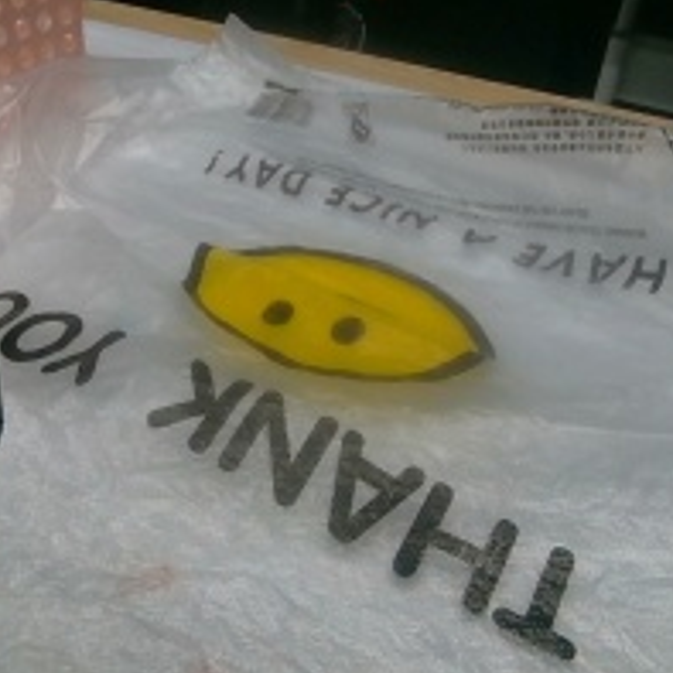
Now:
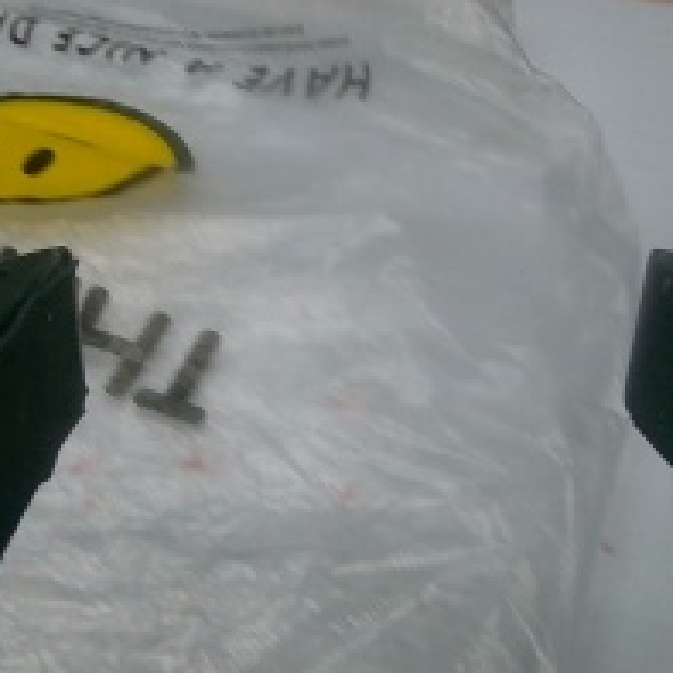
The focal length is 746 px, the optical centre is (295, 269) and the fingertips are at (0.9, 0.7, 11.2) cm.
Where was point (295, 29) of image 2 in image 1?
[578, 212]
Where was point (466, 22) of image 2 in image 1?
out of view
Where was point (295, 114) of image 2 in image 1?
[582, 300]
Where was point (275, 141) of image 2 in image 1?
[569, 330]
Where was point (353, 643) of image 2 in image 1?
out of view
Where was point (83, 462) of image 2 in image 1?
out of view
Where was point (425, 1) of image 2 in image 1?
out of view
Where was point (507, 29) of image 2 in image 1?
out of view
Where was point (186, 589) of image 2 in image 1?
out of view
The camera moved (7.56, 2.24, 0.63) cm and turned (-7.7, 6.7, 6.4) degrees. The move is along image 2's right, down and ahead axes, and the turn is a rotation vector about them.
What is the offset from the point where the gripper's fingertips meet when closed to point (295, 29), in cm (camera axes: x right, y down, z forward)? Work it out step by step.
In image 1: (578, 212)
Lens distortion: small
Without the rotation = (578, 212) rotated by (7.7, -6.7, -6.4) degrees = (474, 87)
Disparity in x = 474 - 295 = 179 px
Pixels from centre = 474 - 295 = 179 px
Depth = (focal length * move right - pixels from centre * move ahead) / disparity = (746 * 7.56 - 179 * 0.63) / 179 = (5639.76 - 112.77) / 179 = 5526.99 / 179 = 30.9 cm
Right of the camera = (x - centre x) * depth / focal length = (295 - 295) * 30.9 / 746 = 0.0 cm
Down from the camera = (y - centre y) * depth / focal length = (29 - 269) * 30.9 / 746 = -9.9 cm
From the fingertips = (right, down, depth) - fingertips = (0.0, -9.9, 30.9) - (0.9, 0.7, 11.2) = (-0.9, -10.6, 19.7) cm
Is that point where the fingertips would close? no
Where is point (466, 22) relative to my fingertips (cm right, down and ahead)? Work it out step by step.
In image 1: out of view, so can't triangulate
Depth ≈ 26.8 cm
Right of the camera = (x - centre x) * depth / focal length = (466 - 295) * 26.8 / 746 = 6.1 cm
Down from the camera = (y - centre y) * depth / focal length = (22 - 269) * 26.8 / 746 = -8.9 cm
From the fingertips = (right, down, depth) - fingertips = (6.1, -8.9, 26.8) - (0.9, 0.7, 11.2) = (5.2, -9.6, 15.6) cm
Is that point where the fingertips would close? no
